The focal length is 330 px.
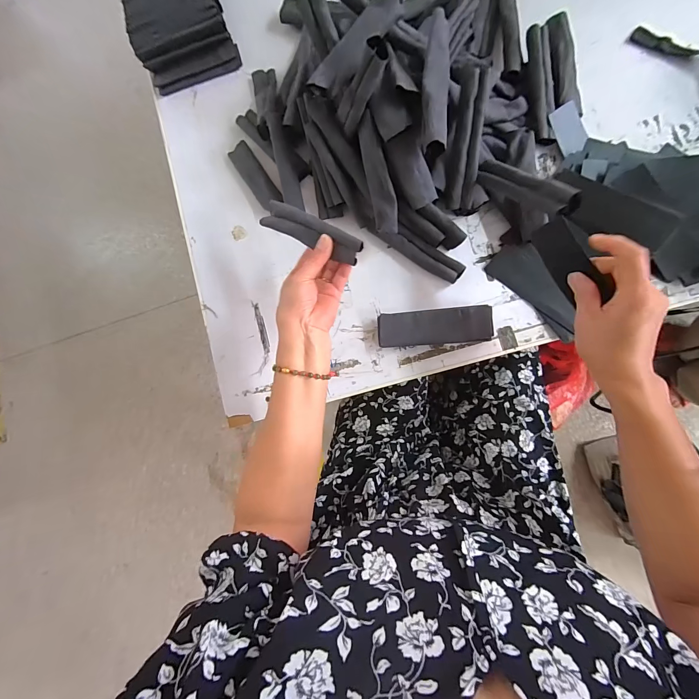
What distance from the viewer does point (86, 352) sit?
1505 mm

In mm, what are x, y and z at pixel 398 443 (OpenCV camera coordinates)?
(74, 142, 499)

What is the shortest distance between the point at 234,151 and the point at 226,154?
1.8 centimetres

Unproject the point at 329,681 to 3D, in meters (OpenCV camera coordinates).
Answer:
(-0.011, 0.192, 0.191)

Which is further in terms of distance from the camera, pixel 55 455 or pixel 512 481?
pixel 55 455

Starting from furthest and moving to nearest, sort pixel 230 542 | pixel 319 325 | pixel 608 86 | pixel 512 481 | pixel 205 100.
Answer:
1. pixel 205 100
2. pixel 608 86
3. pixel 512 481
4. pixel 319 325
5. pixel 230 542

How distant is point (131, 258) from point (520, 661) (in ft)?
6.124

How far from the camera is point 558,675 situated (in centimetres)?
18.7

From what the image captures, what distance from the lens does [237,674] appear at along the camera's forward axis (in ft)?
0.636

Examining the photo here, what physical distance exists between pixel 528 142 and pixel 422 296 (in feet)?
0.782

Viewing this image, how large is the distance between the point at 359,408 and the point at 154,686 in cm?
38.3

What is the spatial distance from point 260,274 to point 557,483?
0.574m

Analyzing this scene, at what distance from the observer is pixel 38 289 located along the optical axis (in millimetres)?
1460

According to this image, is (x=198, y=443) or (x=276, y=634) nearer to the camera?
(x=276, y=634)

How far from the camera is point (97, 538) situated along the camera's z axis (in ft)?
4.761

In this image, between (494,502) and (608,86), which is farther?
(608,86)

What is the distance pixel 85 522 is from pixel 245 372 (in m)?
1.577

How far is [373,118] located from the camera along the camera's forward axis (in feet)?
1.314

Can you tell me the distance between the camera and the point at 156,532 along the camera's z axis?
138.8cm

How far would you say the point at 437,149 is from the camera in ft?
1.245

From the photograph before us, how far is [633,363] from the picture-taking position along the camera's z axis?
0.308 m

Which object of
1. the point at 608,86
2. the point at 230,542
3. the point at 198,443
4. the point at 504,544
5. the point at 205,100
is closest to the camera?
the point at 504,544

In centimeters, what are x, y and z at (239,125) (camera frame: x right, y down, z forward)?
(-18.1, -37.0, 54.5)
